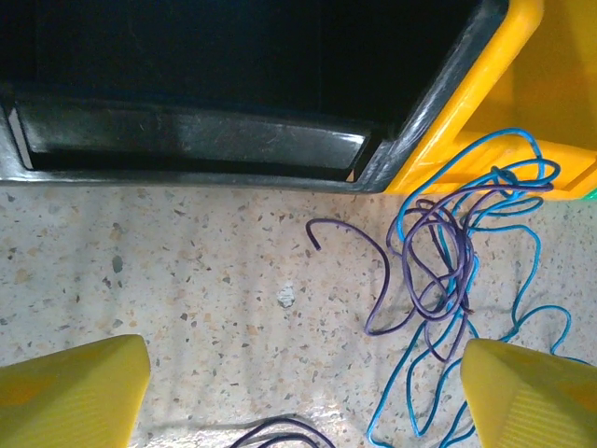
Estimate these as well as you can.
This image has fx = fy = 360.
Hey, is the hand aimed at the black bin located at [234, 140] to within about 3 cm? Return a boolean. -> False
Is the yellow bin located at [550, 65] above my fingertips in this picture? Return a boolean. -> True.
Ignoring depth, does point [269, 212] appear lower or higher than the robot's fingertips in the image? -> Higher.
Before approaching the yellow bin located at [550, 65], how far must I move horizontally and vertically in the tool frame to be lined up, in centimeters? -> Right by 12.4 cm, up by 6.1 cm.
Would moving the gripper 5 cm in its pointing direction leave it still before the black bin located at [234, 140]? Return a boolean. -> False
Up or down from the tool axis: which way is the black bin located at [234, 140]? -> Up.
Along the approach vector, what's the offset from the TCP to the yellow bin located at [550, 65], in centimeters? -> 13.2 cm.
